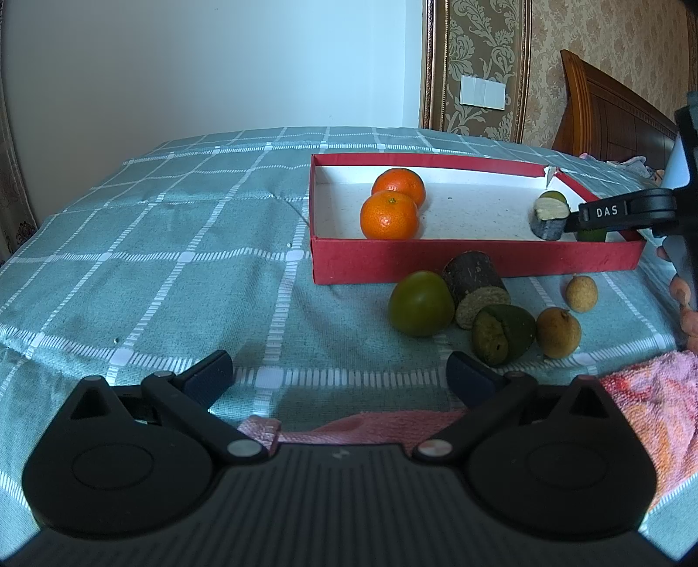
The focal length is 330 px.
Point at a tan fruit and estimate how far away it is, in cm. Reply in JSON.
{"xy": [558, 331], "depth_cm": 14.1}
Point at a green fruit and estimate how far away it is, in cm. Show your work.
Position in the image: (420, 305)
Endpoints: (390, 320), (449, 290)
Apparent size = sqrt((449 - 390)^2 + (320 - 290)^2) = 66 px
True size ≈ 3.4 cm
Depth = focal length * true size / apparent size = 330 * 3.4 / 66 = 17.0 cm
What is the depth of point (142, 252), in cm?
23.9
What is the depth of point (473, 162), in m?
0.344
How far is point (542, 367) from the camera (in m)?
0.145
